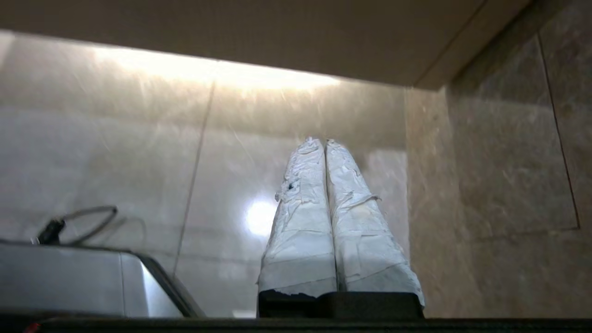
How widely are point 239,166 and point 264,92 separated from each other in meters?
0.236

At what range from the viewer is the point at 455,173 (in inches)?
24.19

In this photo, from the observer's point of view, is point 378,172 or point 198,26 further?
point 378,172

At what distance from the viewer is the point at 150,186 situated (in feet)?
2.438

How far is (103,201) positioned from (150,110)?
10.45 inches

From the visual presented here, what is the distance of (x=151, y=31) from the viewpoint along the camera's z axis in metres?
0.562

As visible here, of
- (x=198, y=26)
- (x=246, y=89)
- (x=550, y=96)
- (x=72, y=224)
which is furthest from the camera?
(x=246, y=89)

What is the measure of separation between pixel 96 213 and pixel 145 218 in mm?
116

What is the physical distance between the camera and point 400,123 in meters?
0.891

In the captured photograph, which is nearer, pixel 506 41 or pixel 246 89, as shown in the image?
pixel 506 41

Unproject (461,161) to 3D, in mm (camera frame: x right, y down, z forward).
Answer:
(333, -12, 600)

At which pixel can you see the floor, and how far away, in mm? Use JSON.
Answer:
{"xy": [138, 152], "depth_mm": 767}

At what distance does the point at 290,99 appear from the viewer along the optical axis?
86.6 centimetres

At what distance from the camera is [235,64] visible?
0.879 metres

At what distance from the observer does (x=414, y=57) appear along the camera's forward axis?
56.5 cm

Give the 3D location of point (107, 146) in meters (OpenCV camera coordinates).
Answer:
(-0.494, -0.054, 0.763)

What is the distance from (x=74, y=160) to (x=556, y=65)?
992mm

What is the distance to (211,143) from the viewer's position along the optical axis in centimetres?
79.7
